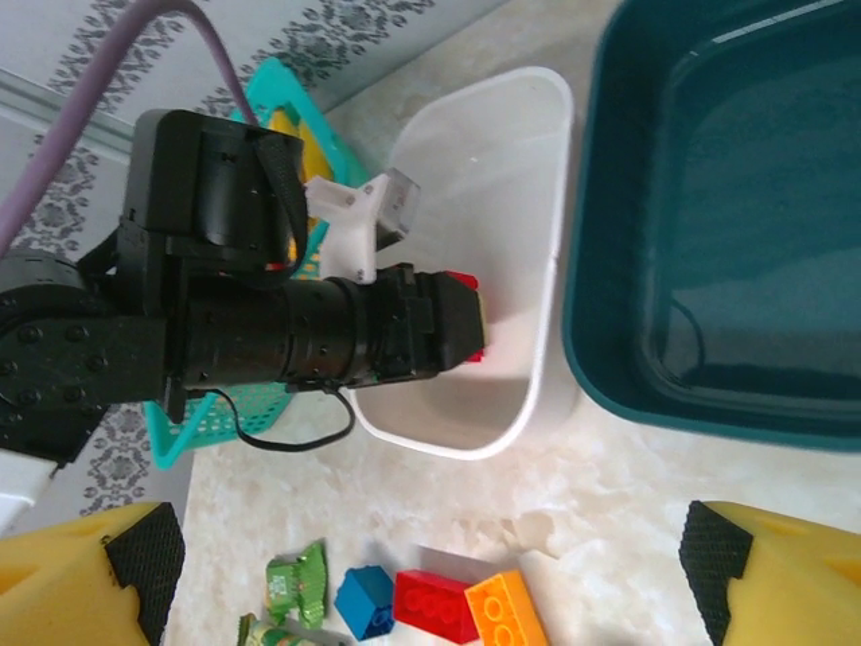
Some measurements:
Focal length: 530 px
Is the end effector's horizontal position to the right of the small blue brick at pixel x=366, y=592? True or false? True.
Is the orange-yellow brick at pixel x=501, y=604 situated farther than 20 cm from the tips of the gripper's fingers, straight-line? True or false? True.
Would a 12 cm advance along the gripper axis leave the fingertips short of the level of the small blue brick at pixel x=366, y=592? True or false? True.
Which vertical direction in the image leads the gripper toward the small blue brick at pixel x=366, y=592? Down.
